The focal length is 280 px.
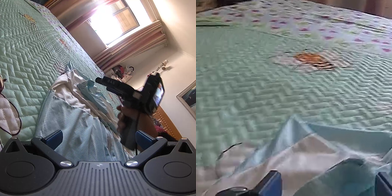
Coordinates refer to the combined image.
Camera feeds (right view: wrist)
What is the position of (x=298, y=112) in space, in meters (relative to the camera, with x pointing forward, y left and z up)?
(0.434, -0.007, -0.022)

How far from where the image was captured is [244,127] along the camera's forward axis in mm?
384

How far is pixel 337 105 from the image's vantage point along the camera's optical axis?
46.3cm

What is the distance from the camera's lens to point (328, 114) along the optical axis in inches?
17.14

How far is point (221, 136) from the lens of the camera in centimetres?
36.0

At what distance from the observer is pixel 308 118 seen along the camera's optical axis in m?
0.418

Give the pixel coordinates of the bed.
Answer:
[217,99]

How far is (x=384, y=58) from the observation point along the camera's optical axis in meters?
0.728

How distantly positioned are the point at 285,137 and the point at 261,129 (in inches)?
1.71

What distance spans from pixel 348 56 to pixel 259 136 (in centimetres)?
40.4

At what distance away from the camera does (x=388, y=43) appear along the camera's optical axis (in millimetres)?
883

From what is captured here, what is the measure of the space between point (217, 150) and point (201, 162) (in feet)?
0.095

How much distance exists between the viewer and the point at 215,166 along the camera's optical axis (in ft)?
1.015

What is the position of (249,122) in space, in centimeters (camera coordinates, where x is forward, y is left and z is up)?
(39.7, 6.4, -3.4)
